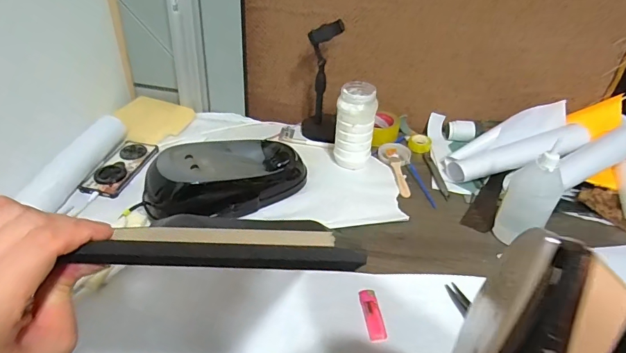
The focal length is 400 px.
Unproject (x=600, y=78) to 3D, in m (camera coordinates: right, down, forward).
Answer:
(0.624, -0.213, 0.864)

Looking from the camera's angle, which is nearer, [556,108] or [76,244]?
[76,244]

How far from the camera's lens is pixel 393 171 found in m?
0.831

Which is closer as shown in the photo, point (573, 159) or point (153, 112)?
point (573, 159)

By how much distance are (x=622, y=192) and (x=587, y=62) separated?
0.944 feet

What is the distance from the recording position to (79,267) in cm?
23.1

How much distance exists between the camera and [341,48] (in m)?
0.924

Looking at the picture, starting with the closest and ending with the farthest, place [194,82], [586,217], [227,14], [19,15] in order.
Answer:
1. [19,15]
2. [586,217]
3. [227,14]
4. [194,82]

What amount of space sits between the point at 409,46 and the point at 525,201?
43.3 centimetres

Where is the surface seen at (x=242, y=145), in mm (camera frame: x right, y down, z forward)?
(-149, -65, 840)

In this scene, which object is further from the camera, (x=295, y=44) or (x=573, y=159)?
(x=295, y=44)

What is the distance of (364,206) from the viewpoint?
29.48 inches

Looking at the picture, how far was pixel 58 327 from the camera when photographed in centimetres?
22.3

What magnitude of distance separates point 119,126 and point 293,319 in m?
0.572

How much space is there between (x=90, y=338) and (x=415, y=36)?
0.812 meters

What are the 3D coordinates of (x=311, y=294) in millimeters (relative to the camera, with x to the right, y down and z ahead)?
(-2, 175, 593)

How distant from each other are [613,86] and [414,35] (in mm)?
444

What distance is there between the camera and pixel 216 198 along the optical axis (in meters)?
0.719

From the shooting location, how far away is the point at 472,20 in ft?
2.764

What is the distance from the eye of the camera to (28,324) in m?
0.216

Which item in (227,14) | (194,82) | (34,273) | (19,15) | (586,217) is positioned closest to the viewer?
(34,273)

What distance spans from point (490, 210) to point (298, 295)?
396 mm

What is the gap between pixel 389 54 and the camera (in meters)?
0.914
